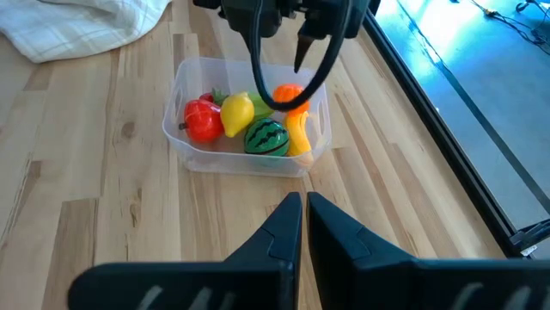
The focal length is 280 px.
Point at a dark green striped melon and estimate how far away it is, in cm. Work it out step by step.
Pixel: (266, 137)
Edges: (245, 134), (288, 138)
Apparent size = sqrt((288 - 245)^2 + (138 - 134)^2) = 43 px
Real size: about 5.6 cm
Distance = focal length * real size / apparent size = 280 * 5.6 / 43 = 36.5 cm
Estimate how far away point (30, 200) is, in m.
0.325
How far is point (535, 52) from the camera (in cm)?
277.8
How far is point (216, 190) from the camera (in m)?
0.365
